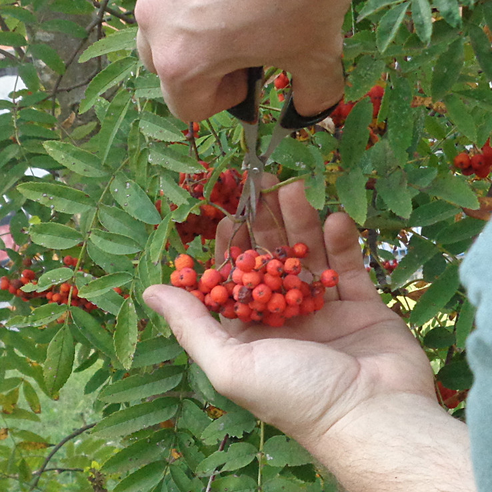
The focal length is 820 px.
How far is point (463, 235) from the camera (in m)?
0.503
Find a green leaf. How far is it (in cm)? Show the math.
Pixel: (136, 417)
Edge pixels: (93, 432), (177, 403)
Size in the image = sqrt((177 - 93)^2 + (432 - 403)^2) = 89 px
True size ≈ 5.3 cm
Distance = focal length * true size / size in the image = 820 * 5.3 / 89 = 48.8 cm
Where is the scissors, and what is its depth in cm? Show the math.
Pixel: (252, 136)
Edge pixels: (245, 215), (263, 68)
Size in the image = sqrt((263 - 245)^2 + (215 - 68)^2) = 148 px
True size ≈ 8.2 cm
Distance = focal length * true size / size in the image = 820 * 8.2 / 148 = 45.4 cm
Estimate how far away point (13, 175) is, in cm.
62.3
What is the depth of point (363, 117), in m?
0.473
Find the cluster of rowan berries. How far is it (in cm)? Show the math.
Pixel: (256, 284)
Edge pixels: (171, 280), (335, 285)
Size in the image = sqrt((335 - 171)^2 + (285 - 280)^2) = 164 px
True size ≈ 9.3 cm
Distance = focal length * true size / size in the image = 820 * 9.3 / 164 = 46.5 cm
